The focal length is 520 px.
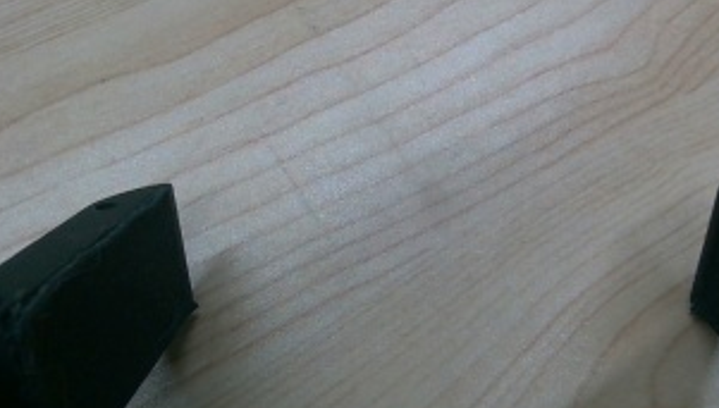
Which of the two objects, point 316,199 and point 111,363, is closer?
point 111,363

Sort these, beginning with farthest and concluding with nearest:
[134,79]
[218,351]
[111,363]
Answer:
[134,79] → [218,351] → [111,363]

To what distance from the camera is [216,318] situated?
0.10 metres

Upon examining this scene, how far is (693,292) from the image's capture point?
8.9cm

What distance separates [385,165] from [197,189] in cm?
3.8

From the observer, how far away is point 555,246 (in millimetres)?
97

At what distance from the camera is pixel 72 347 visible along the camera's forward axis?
0.208 ft

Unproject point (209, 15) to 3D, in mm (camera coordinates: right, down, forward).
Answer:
(-34, -43, 125)

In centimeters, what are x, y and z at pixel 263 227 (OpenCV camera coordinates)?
(-1.8, 0.5, 10.3)

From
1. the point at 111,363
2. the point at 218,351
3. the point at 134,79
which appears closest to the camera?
the point at 111,363

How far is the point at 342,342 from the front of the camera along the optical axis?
9.3 cm

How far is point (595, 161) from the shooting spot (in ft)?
0.34

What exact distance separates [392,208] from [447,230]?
0.038ft

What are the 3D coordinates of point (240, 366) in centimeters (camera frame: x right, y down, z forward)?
(-2.1, 2.9, 9.3)

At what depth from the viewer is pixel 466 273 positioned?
9.6 centimetres

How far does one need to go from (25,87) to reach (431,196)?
9.1 centimetres

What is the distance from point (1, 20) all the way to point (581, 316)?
0.14 m

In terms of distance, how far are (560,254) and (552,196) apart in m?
0.01

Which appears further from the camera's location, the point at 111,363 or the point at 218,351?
the point at 218,351

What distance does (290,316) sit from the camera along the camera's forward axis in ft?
0.31

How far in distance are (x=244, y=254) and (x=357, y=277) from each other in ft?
0.07

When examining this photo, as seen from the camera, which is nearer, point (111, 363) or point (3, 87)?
point (111, 363)

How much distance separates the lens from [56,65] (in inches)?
4.79
